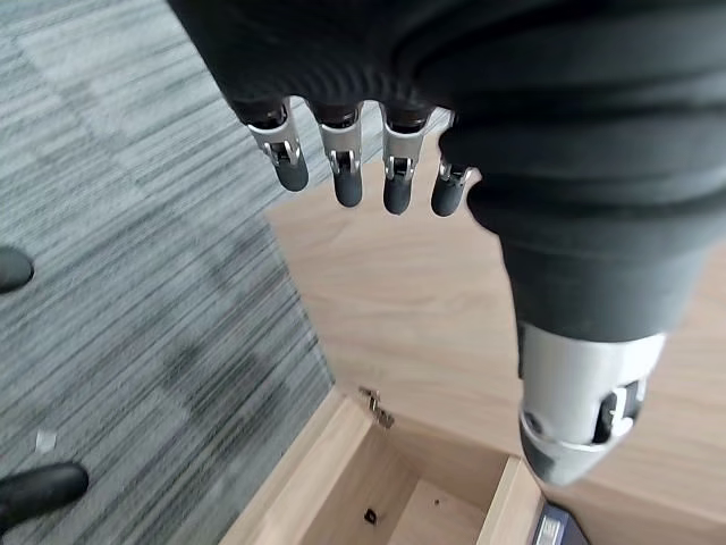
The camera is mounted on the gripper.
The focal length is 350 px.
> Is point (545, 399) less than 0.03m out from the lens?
No
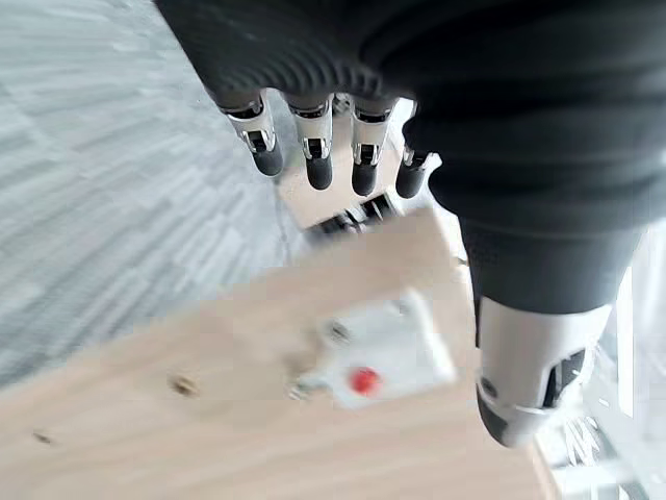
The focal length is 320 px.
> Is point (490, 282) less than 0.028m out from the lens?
No
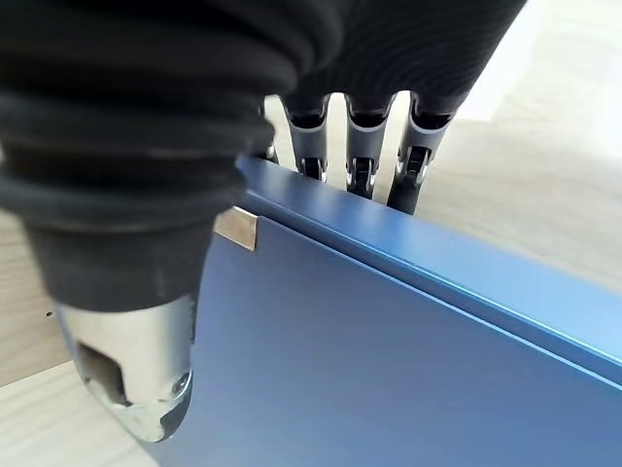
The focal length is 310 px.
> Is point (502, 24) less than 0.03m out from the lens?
No
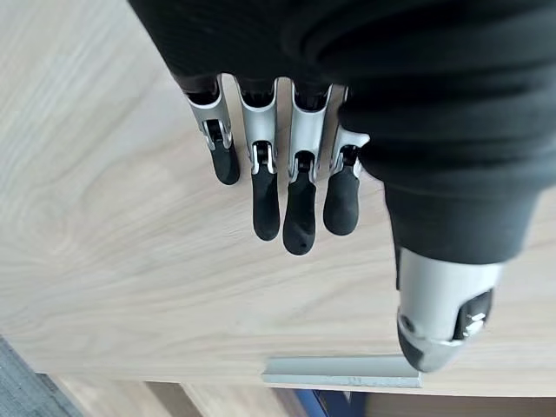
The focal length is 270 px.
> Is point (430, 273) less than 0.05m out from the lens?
No
